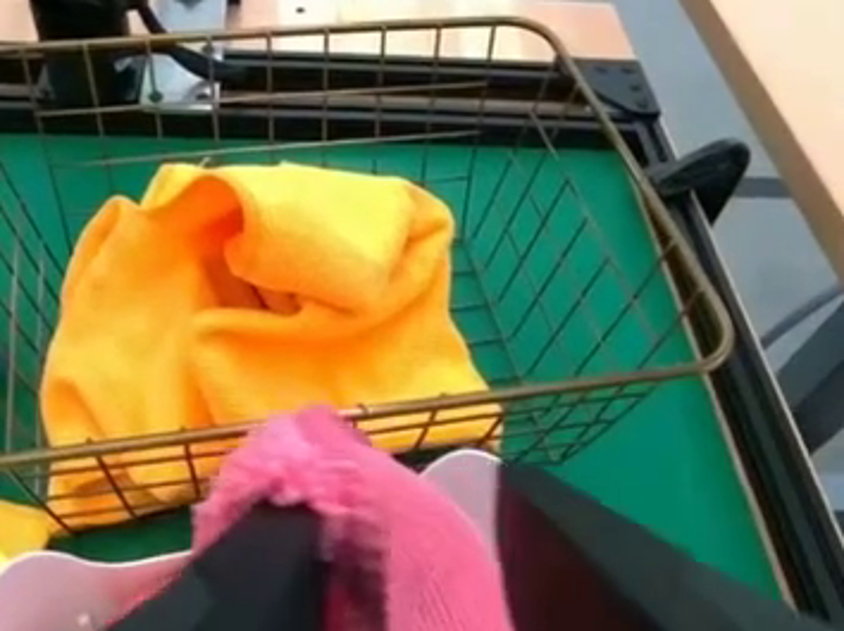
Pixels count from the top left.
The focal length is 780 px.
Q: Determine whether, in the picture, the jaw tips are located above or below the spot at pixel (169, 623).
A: above
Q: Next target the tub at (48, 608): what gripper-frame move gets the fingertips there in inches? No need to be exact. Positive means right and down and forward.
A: -4, 4, 5
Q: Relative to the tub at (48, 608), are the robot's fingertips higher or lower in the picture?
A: higher
